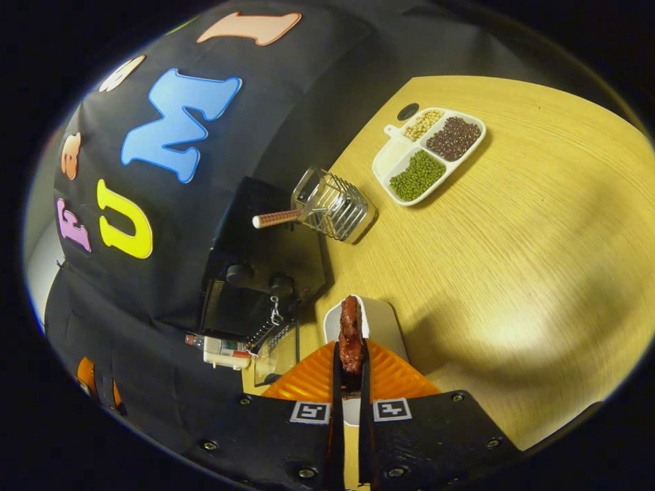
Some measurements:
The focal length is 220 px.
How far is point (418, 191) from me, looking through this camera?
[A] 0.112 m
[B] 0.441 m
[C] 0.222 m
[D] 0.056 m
C
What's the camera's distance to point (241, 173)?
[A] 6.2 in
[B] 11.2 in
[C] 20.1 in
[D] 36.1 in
C
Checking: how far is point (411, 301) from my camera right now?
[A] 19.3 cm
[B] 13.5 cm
A
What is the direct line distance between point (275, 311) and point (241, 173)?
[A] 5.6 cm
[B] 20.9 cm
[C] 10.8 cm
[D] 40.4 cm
D
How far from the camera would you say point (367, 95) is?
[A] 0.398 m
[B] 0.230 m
A
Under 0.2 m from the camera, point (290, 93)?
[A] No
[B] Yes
A
